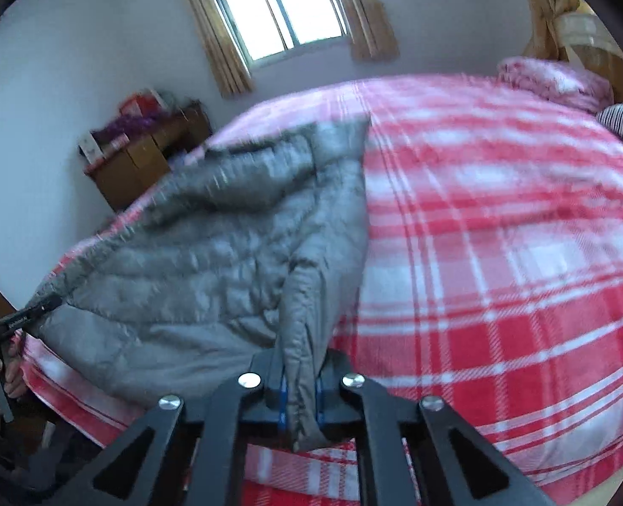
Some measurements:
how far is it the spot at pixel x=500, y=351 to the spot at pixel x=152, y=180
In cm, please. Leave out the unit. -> 209.0
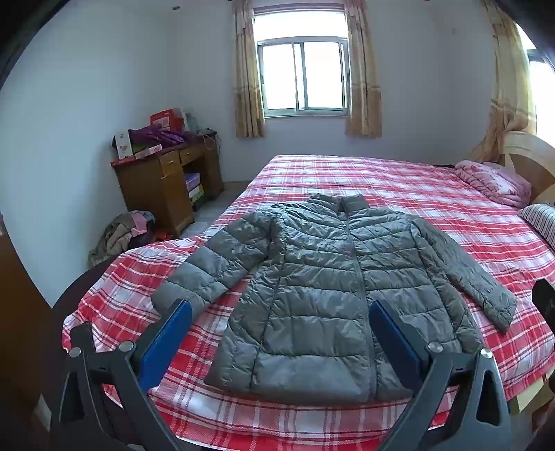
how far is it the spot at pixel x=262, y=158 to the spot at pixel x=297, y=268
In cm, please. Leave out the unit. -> 227.3
